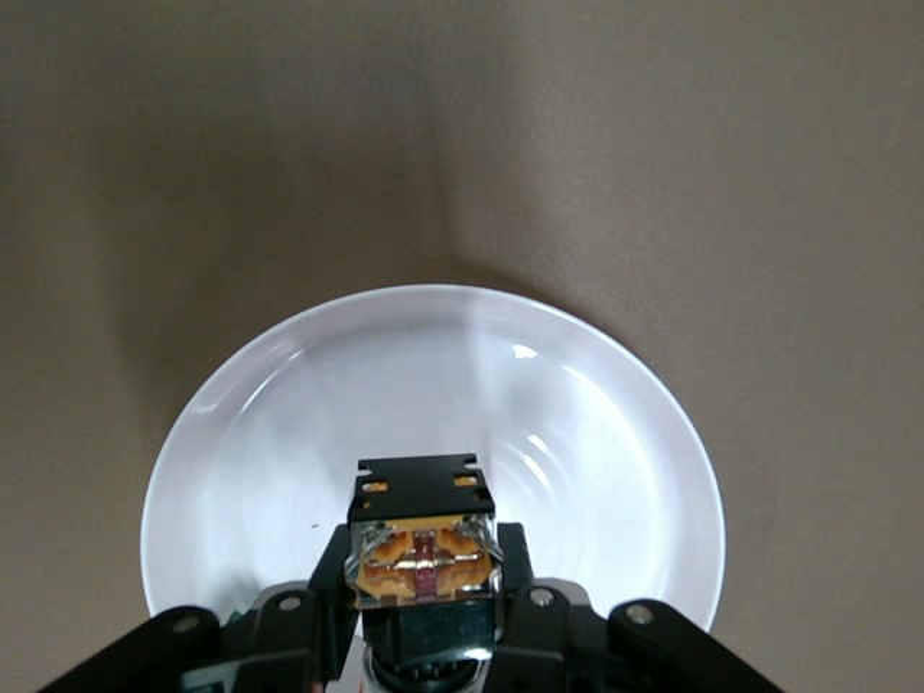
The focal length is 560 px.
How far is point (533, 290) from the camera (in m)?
0.18
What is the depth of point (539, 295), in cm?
17.9
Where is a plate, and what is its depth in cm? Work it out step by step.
Pixel: (430, 368)
Edges: (163, 448), (708, 459)
Size in pixels = sqrt((708 - 163)^2 + (459 - 448)^2) = 545 px
True size ≈ 16.7 cm
Distance from the camera = focal length * true size / size in pixels = 560 * 16.7 / 545 = 17.2 cm
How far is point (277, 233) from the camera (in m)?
0.17
